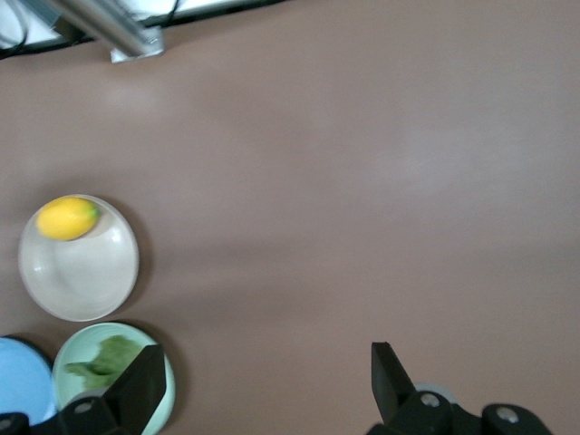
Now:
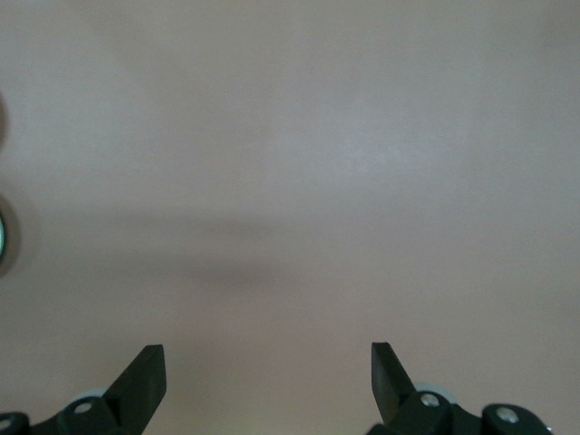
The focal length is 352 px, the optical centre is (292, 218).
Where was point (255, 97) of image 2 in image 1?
[427, 158]
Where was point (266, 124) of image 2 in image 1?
[448, 186]
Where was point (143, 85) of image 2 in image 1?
[294, 175]
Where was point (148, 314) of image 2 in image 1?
out of view
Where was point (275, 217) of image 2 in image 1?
[482, 293]
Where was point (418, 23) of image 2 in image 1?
out of view
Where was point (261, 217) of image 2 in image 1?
[465, 296]
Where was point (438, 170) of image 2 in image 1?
out of view
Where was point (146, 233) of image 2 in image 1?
[328, 341]
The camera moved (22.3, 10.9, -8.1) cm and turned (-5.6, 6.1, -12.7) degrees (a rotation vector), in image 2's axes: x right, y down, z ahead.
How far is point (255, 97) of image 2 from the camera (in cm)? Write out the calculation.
Same point in image 1: (427, 158)
Lens distortion: small
With the camera's turn undone = (427, 158) rotated by (5.6, -6.1, 12.7) degrees = (401, 152)
Parallax in x = 401 - 255 = 146 px
Pixels from centre = 401 - 292 = 109 px
Depth = (focal length × move right - pixels from centre × move ahead) / parallax = (352 × 22.3 - 109 × (-8.1)) / 146 = (7849.6 - (-882.9)) / 146 = 8732.5 / 146 = 59.8 cm
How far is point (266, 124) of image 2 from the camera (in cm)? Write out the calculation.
Same point in image 1: (448, 186)
Lens distortion: small
With the camera's turn undone = (448, 186) rotated by (5.6, -6.1, 12.7) degrees = (413, 183)
Parallax in x = 413 - 266 = 147 px
Pixels from centre = 413 - 292 = 121 px
Depth = (focal length × move right - pixels from centre × move ahead) / parallax = (352 × 22.3 - 121 × (-8.1)) / 147 = (7849.6 - (-980.1)) / 147 = 8829.7 / 147 = 60.1 cm
